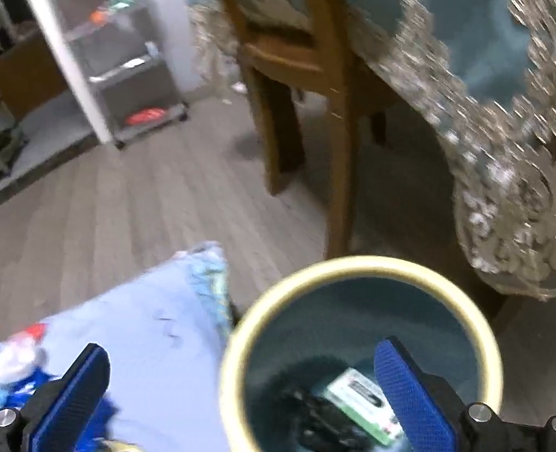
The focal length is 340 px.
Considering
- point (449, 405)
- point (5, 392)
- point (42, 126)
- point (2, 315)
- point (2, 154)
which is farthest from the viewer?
point (42, 126)

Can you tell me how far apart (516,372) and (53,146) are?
2312mm

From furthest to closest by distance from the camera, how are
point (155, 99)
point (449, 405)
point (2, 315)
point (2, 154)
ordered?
1. point (2, 154)
2. point (155, 99)
3. point (2, 315)
4. point (449, 405)

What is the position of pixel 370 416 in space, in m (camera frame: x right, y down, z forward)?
(0.125, 0.240, 0.371)

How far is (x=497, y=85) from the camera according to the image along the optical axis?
0.632 ft

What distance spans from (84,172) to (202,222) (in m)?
0.789

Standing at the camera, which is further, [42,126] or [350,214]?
[42,126]

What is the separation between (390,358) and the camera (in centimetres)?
10.0

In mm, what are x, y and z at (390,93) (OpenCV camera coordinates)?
(165, -193, 441)

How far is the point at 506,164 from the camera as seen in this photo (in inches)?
8.32

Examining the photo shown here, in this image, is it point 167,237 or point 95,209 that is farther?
point 95,209

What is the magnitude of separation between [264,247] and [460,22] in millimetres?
630

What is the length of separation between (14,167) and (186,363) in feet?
7.166

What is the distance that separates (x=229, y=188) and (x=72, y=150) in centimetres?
114.3

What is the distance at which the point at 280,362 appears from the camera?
373 millimetres

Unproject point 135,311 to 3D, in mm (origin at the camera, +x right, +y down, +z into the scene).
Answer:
(-181, 108, 391)

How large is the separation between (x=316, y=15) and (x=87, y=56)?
4.106ft

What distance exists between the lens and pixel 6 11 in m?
2.165

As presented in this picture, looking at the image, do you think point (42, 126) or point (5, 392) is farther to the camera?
point (42, 126)

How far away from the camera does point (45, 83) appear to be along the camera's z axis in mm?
2467

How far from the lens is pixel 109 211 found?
39.62 inches

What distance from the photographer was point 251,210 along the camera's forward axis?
86.5 cm

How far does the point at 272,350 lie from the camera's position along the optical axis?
13.91 inches
